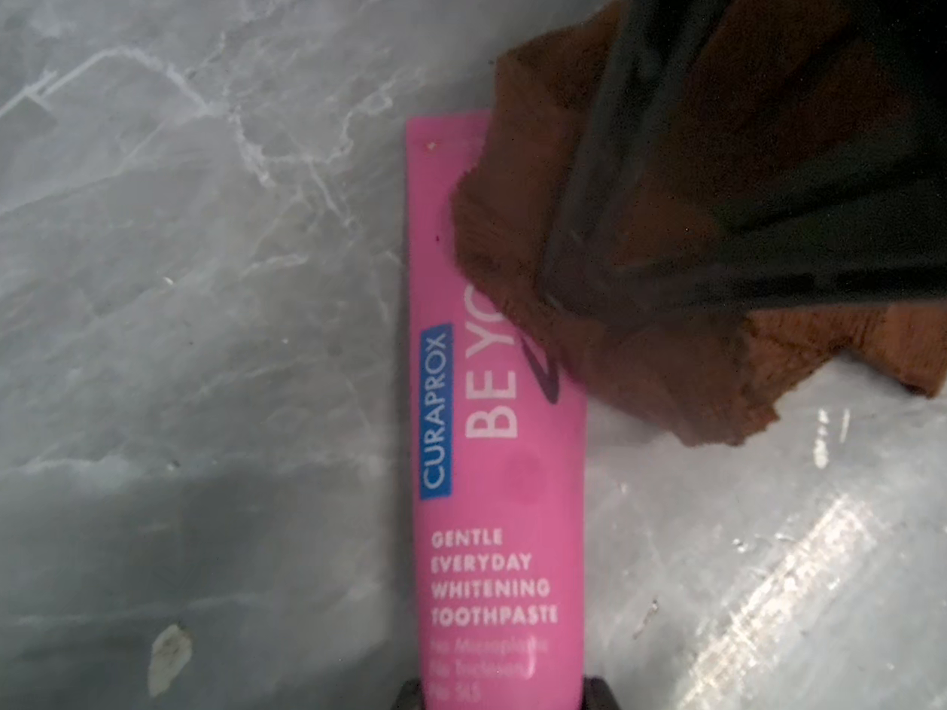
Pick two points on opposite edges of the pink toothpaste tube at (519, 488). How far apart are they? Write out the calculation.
Actual size ≈ 3.2 cm
Edges: (414, 490), (583, 488)
Size in pixels = sqrt((583 - 414)^2 + (490 - 488)^2) = 169 px
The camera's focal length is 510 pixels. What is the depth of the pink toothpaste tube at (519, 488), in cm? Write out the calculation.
Distance from the camera = focal length * actual size / size in pixels = 510 * 3.2 / 169 = 9.7 cm
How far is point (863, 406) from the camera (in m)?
0.115
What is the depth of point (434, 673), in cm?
8.8
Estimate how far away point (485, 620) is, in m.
0.086
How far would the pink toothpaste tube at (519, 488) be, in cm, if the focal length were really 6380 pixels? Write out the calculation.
Distance from the camera = focal length * actual size / size in pixels = 6380 * 3.2 / 169 = 120.8 cm
